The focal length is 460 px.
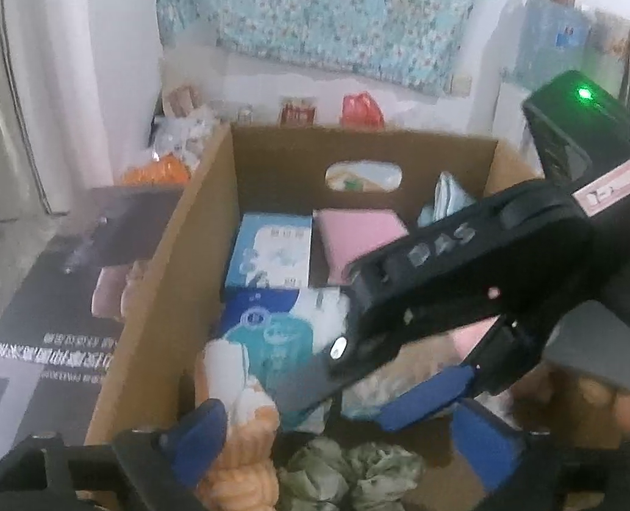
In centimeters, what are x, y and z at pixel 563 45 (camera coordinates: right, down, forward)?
(91.7, -82.5, 141.4)

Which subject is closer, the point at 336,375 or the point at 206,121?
the point at 336,375

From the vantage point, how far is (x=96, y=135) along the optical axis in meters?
1.359

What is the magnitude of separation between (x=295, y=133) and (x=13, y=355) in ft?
1.239

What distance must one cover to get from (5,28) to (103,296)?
47.58 inches

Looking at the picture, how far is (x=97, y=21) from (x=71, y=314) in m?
1.187

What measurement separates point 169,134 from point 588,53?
5.603 feet

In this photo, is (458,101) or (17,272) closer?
(17,272)

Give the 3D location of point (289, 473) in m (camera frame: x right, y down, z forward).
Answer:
(-0.014, 0.113, 0.218)

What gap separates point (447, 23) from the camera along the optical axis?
1.624 m

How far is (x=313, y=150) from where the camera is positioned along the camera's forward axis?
0.459m

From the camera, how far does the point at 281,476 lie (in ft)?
0.715

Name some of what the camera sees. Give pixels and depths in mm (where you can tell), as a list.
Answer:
- rolled orange-and-white cloth (244, 451): 214 mm
- open cardboard box (208, 227): 347 mm
- pink folded cloth (358, 245)
- dark printed flat carton (30, 348): 410 mm
- blue carton (268, 250): 421 mm
- crumpled green cloth (349, 478): 213 mm

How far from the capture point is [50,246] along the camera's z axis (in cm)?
55.5

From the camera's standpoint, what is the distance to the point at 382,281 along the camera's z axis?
136 mm

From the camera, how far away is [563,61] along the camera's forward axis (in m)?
1.456

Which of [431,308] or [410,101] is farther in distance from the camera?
[410,101]

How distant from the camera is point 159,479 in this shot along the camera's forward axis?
0.076 metres
